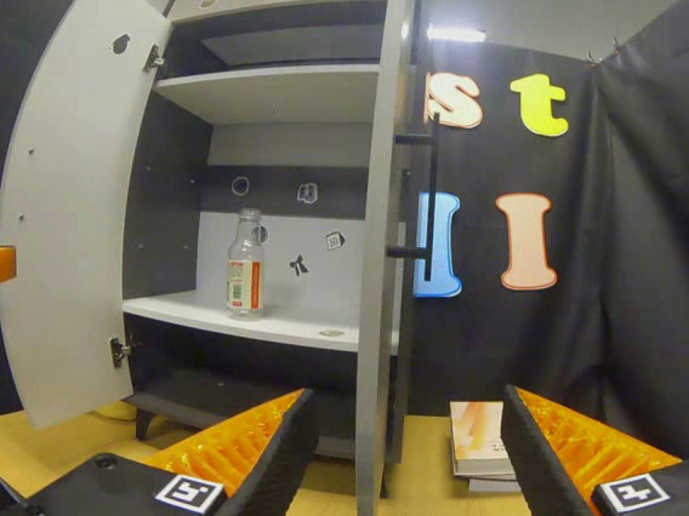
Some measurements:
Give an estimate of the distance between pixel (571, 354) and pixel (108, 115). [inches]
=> 50.6 in
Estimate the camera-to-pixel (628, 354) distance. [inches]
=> 31.7 in
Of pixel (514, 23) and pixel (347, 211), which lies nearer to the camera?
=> pixel (347, 211)
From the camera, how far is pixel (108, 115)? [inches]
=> 19.9 in
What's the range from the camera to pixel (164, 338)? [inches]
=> 29.5 in
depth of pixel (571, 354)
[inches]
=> 37.6 in
